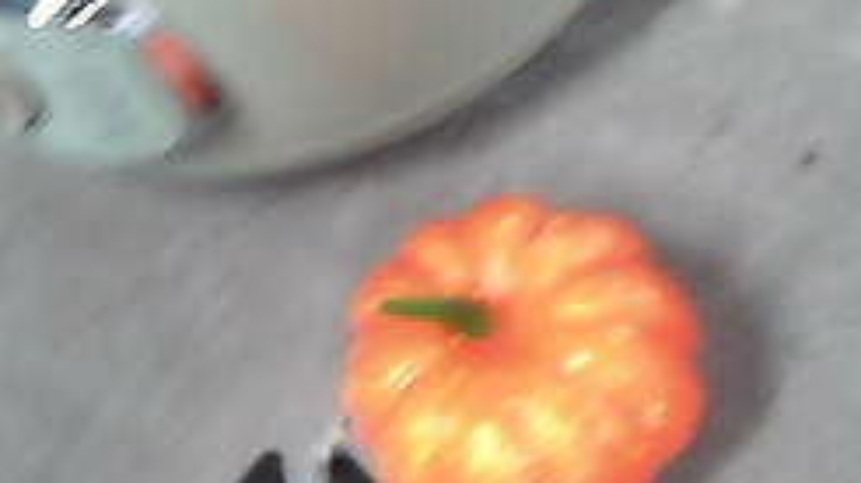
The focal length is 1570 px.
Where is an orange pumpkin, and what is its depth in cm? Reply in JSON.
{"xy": [523, 365], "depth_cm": 35.2}
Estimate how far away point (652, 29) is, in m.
0.440
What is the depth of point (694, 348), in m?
0.360
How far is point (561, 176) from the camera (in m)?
0.429
